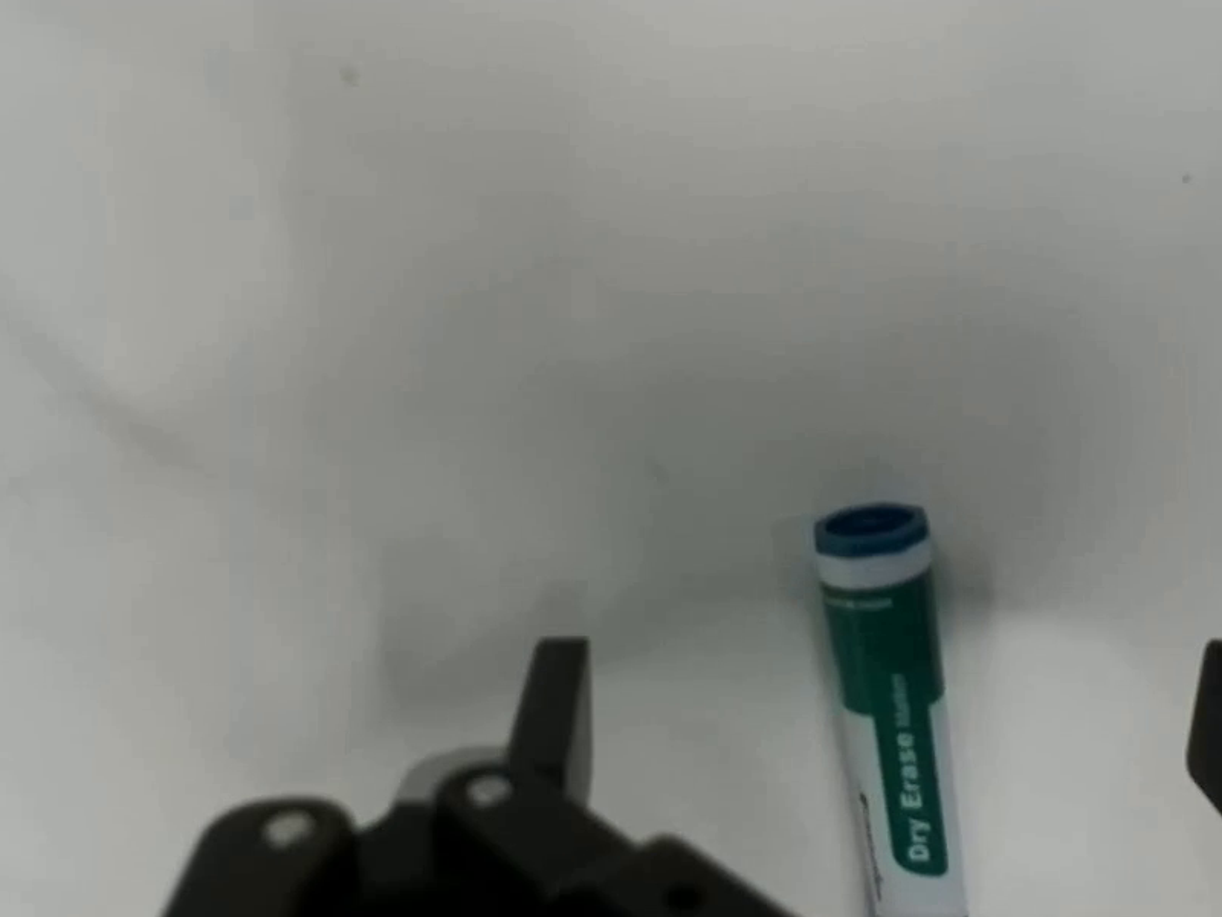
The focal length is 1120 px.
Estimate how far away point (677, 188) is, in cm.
18.1
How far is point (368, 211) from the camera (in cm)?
18.1
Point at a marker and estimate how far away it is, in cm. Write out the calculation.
Location: (876, 544)
Endpoints: (843, 721), (945, 709)
Apparent span = sqrt((945 - 843)**2 + (721 - 709)**2) = 103 px
Physical span ~ 1.8 cm
Depth = focal length * physical span / apparent span = 1120 * 1.8 / 103 = 19.6 cm
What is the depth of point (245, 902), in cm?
9.7
